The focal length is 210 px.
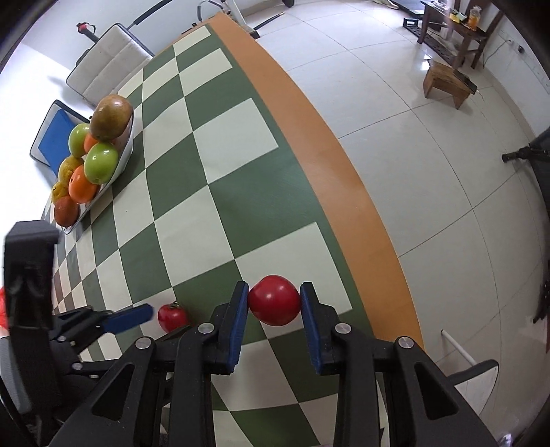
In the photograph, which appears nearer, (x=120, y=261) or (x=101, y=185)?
(x=120, y=261)

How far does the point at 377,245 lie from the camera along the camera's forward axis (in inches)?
5.89

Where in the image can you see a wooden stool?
(447, 82)

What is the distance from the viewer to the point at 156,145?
0.224m

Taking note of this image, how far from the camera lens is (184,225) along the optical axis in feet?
0.648

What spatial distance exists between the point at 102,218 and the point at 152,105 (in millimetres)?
190

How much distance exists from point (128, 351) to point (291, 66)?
143.8 cm

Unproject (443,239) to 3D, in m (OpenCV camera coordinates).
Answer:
(0.758, 0.028, 0.723)

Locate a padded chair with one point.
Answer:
[106,58]

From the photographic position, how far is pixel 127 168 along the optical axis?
0.776ft

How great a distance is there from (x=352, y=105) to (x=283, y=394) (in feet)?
3.793

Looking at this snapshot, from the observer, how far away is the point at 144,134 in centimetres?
23.5

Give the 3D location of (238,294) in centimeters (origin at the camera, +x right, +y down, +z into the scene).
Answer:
(-1.8, 3.1, 10.4)

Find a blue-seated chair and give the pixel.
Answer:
[51, 137]

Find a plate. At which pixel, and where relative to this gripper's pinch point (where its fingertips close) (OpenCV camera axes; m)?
(125, 151), offset (-0.191, -0.141, 0.080)

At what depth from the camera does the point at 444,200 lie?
73.5cm

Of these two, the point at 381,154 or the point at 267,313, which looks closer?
the point at 267,313

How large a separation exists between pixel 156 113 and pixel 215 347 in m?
0.307

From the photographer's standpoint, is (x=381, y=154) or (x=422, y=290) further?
(x=381, y=154)

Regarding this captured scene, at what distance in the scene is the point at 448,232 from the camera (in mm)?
718

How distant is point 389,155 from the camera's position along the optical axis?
0.823 m
